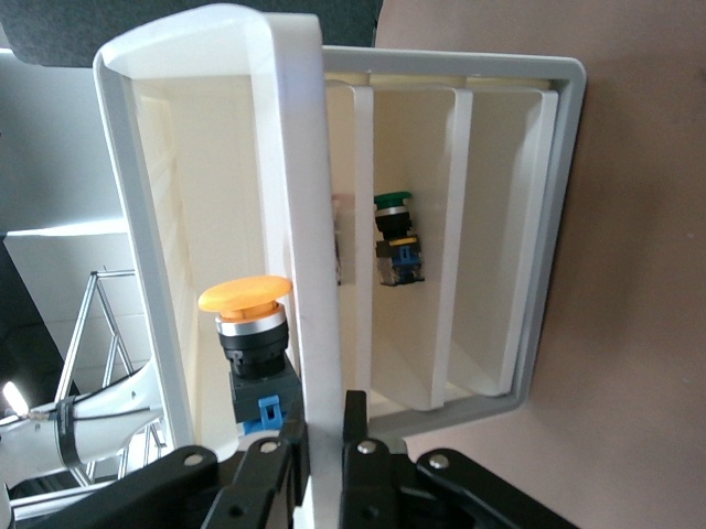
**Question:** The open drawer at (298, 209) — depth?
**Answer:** 4.6 in

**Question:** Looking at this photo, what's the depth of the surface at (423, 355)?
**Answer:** 14.2 in

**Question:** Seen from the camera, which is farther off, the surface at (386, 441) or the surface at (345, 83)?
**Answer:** the surface at (386, 441)

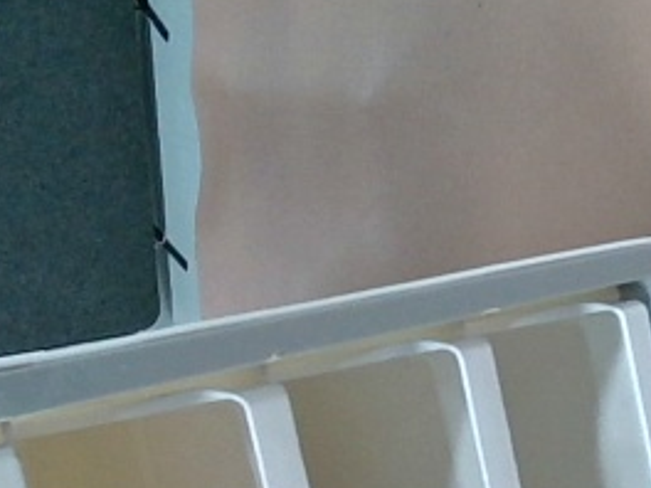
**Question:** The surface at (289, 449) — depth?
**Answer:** 9.4 in

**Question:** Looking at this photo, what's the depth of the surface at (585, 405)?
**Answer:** 12.6 in

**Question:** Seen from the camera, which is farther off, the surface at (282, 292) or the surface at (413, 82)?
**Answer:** the surface at (282, 292)

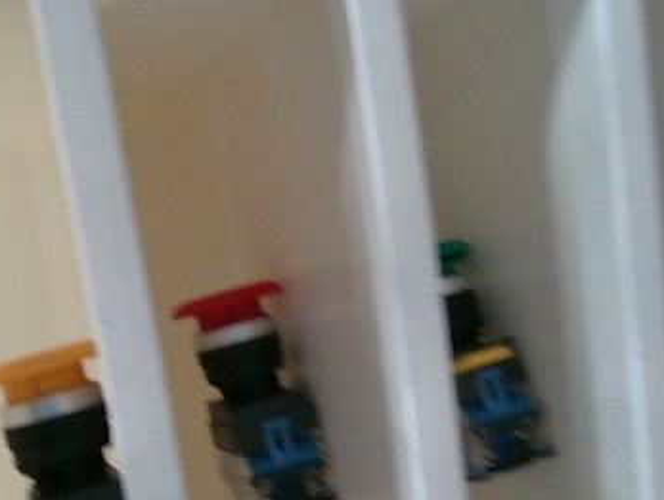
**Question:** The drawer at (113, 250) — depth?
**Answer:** 5.5 in

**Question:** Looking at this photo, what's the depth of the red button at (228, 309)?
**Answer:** 9.6 in

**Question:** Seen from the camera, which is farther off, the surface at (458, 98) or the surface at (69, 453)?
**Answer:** the surface at (458, 98)

